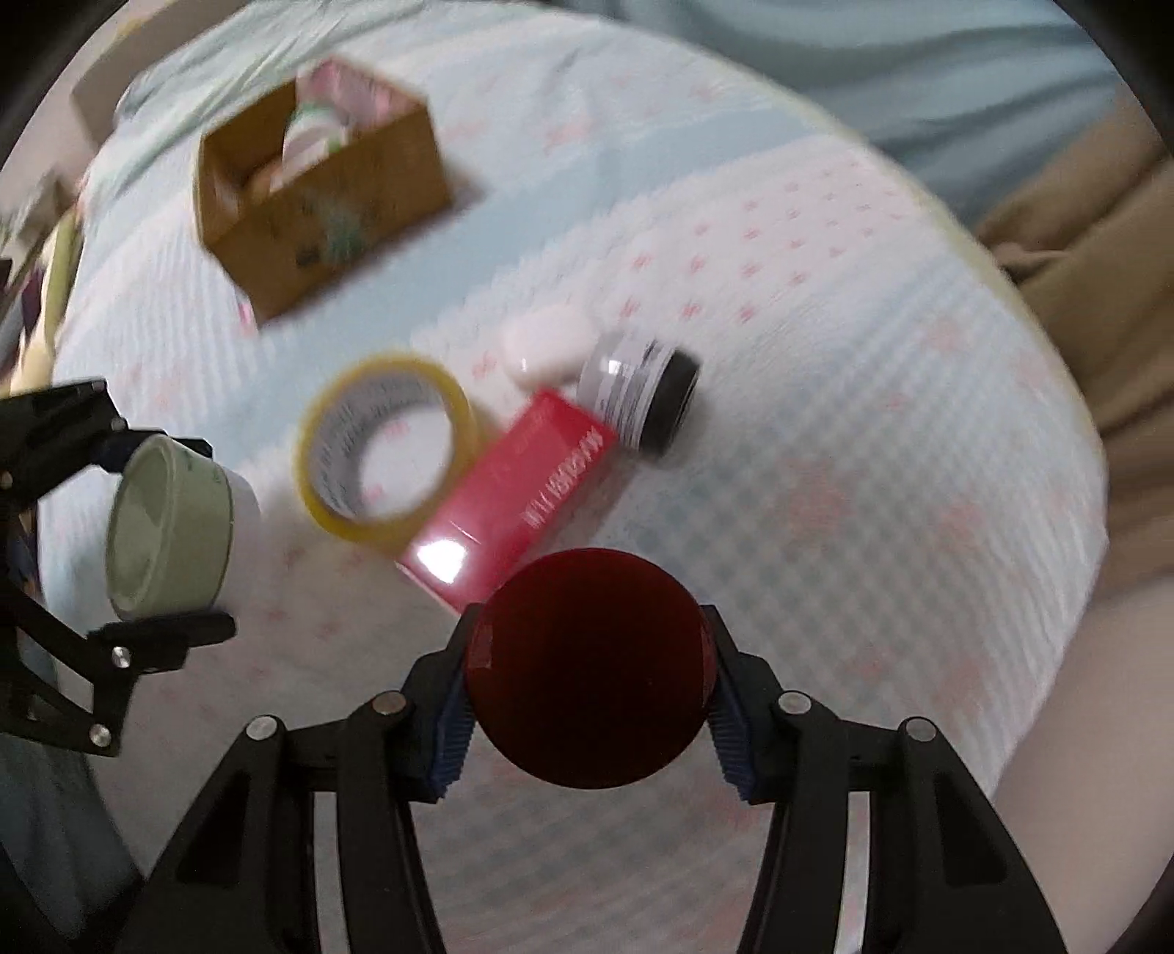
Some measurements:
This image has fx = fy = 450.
The yellow tape roll has a depth from the camera of 226 millimeters.
Measured from the camera, the closer of the bedspread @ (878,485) and the red box is the red box.
A grasp on the red box requires a jaw opening of about 47 millimeters.
At full length, the red box measures close to 113 millimeters.
The straight-line distance between the yellow tape roll @ (376,389) and the bedspread @ (878,485) is 313 millimeters.
